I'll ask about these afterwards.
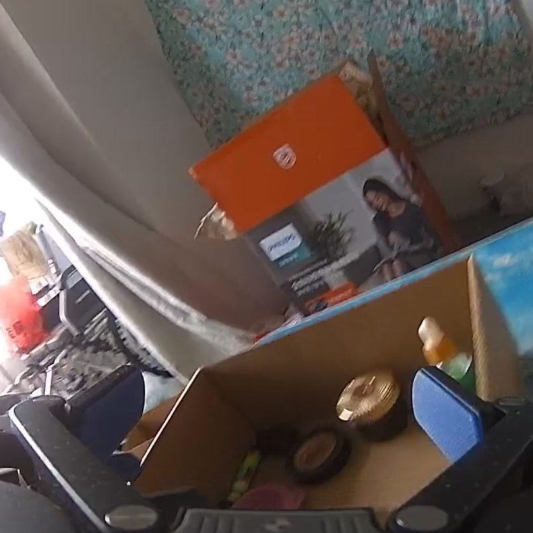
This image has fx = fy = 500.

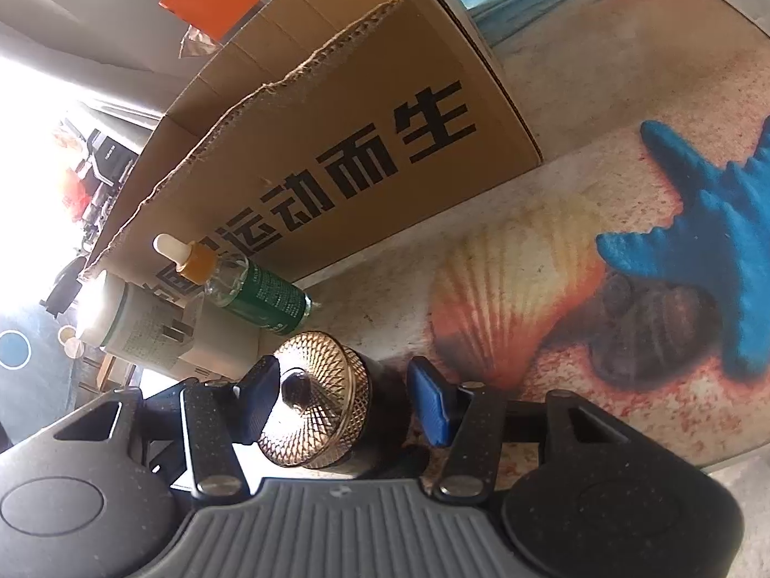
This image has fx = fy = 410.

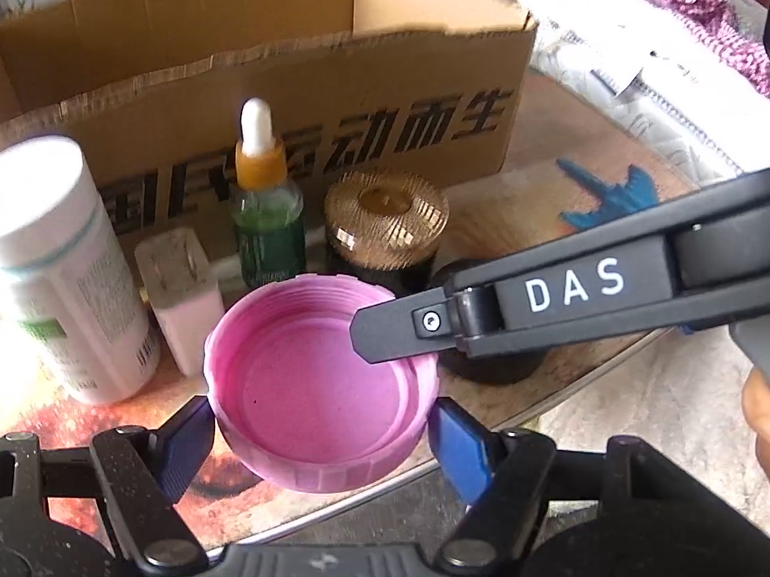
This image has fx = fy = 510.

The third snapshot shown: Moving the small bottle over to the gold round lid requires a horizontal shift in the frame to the right.
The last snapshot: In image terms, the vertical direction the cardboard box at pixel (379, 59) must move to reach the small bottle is down.
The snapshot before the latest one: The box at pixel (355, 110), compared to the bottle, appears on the right side in the image.
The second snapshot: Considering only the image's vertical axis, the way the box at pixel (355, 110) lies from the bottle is up.
